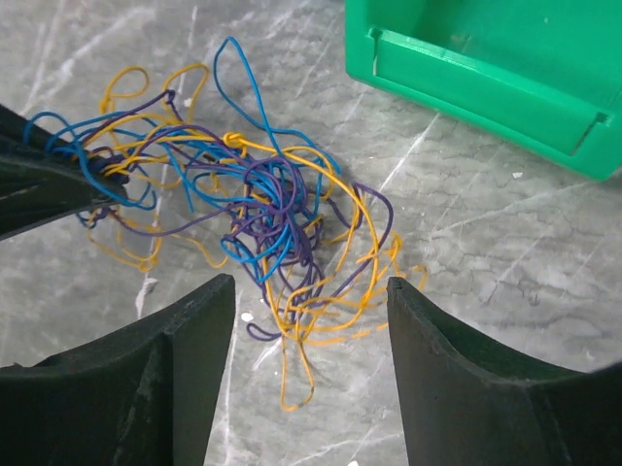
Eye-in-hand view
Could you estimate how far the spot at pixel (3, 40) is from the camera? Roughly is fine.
approximately 0.35 m
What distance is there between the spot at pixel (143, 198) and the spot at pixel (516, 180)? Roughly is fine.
approximately 0.23 m
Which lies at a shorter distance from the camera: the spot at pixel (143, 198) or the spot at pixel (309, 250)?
the spot at pixel (309, 250)
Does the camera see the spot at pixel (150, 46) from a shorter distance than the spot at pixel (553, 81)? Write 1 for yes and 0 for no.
0
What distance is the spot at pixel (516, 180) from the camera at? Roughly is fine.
approximately 0.20 m
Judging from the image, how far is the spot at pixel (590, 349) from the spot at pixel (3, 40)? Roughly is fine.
approximately 0.47 m
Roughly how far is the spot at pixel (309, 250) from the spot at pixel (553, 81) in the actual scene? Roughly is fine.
approximately 0.14 m
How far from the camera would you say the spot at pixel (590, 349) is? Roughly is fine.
approximately 0.19 m
